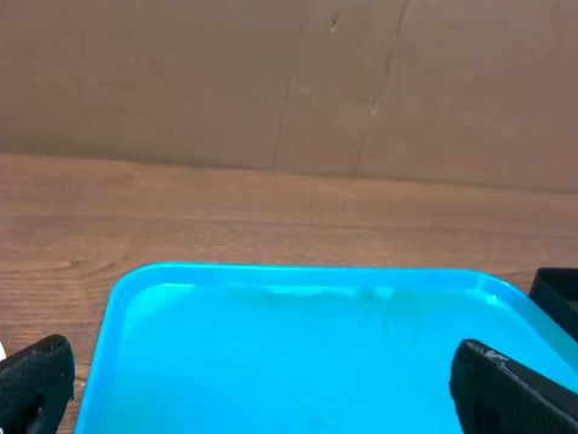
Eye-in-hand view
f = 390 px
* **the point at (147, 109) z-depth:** 549 millimetres.
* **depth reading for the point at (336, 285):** 397 millimetres.
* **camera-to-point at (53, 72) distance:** 500 millimetres.
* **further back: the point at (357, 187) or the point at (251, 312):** The point at (357, 187).
